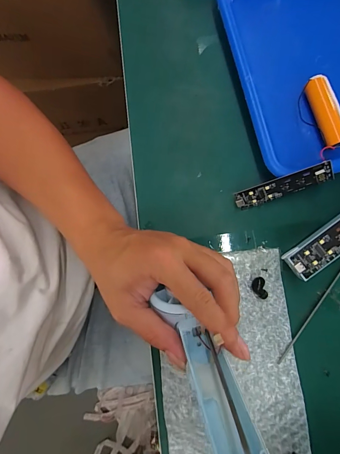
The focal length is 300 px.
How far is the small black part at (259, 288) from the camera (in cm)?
28.6
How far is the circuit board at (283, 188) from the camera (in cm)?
28.6
